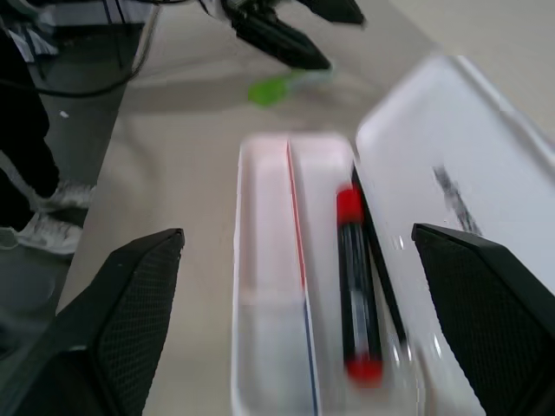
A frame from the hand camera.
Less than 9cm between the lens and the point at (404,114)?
No.
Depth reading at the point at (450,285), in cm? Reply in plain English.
8.2cm or so.
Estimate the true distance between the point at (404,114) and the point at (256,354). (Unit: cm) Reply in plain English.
It's about 16.8cm.
